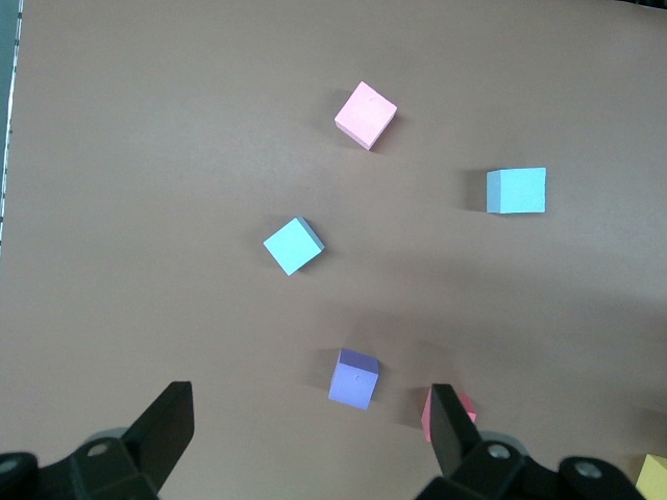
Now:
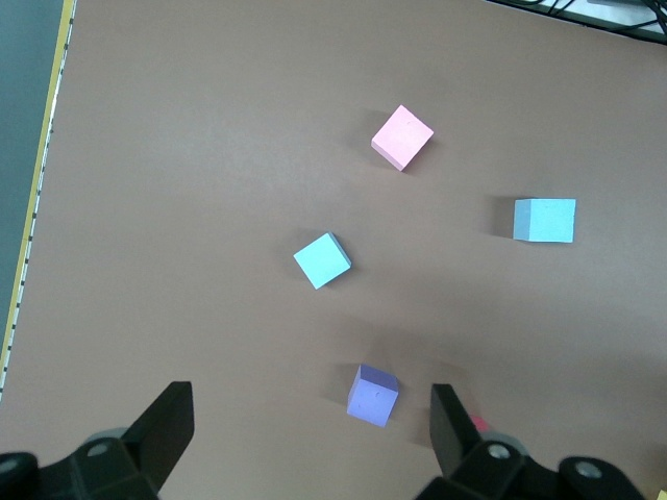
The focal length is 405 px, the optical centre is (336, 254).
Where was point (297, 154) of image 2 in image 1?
[262, 140]
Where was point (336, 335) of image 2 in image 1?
[314, 321]
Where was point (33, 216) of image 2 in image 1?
[2, 220]
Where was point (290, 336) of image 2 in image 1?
[268, 325]
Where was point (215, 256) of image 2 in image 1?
[187, 249]
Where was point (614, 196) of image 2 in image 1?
[586, 162]
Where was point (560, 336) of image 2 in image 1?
[539, 308]
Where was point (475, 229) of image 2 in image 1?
[448, 205]
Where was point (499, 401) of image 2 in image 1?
[482, 377]
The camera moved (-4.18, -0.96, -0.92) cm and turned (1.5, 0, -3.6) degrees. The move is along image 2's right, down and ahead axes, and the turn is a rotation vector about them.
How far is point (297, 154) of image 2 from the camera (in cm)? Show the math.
Same point in image 1: (262, 140)
Lens distortion: small
With the camera's turn undone = (262, 140) rotated by (-1.5, 0, 3.6) degrees = (269, 147)
Shift in x = 269 − 297 = -28 px
Pixels from centre = 269 − 336 = -67 px
Depth = (focal length × move right − pixels from centre × move ahead) ÷ shift = (405 × (-4.18) − (-67) × (-0.92)) ÷ (-28) = (-1692.9 − 61.64) ÷ (-28) = -1754.54 ÷ (-28) = 62.7 cm
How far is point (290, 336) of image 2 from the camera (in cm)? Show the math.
Same point in image 1: (268, 325)
Lens distortion: small
With the camera's turn undone = (268, 325) rotated by (-1.5, 0, 3.6) degrees = (263, 332)
Shift in x = 263 − 290 = -27 px
Pixels from centre = 263 − 336 = -73 px
Depth = (focal length × move right − pixels from centre × move ahead) ÷ shift = (405 × (-4.18) − (-73) × (-0.92)) ÷ (-27) = (-1692.9 − 67.16) ÷ (-27) = -1760.06 ÷ (-27) = 65.2 cm
